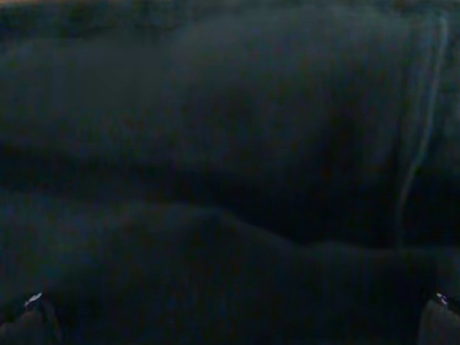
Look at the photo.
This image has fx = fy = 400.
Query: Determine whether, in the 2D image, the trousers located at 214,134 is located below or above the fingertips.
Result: above
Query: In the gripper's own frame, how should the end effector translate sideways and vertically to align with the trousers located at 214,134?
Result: 0.7 cm left and 2.6 cm up
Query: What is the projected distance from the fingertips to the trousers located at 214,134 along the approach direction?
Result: 5.4 cm
